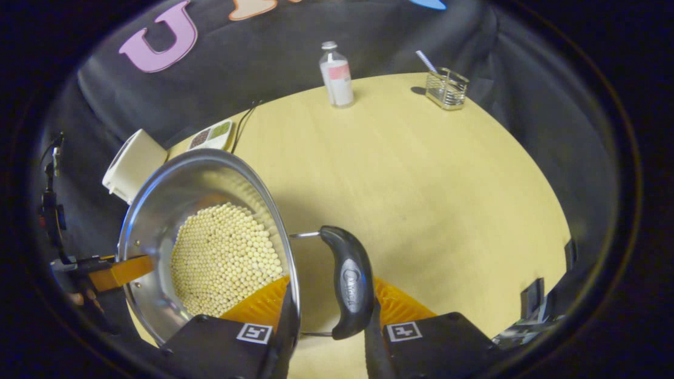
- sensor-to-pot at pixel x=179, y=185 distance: 178 mm.
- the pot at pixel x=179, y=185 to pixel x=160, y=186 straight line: 29 mm.
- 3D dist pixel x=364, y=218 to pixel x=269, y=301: 141 mm.
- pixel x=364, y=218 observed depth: 207 mm.
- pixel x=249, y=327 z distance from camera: 57 mm.
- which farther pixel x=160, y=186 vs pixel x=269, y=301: Pixel x=160, y=186.
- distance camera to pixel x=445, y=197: 206 mm.
